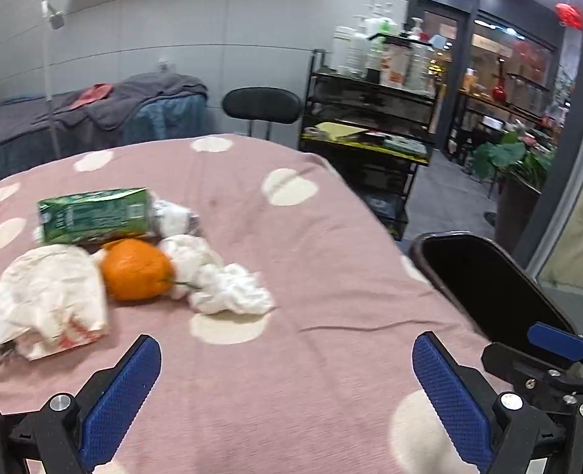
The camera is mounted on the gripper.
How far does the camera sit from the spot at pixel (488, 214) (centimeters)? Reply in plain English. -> The camera is separated from the spot at pixel (488, 214) by 247.6 cm.
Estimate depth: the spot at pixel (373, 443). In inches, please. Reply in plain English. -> The spot at pixel (373, 443) sits 5.2 in from the camera.
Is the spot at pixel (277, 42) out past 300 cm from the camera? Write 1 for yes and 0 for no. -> 0
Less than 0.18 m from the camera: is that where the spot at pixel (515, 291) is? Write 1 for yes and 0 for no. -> 0
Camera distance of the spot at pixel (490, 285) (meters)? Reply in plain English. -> The camera sees the spot at pixel (490, 285) at a depth of 0.466 m.
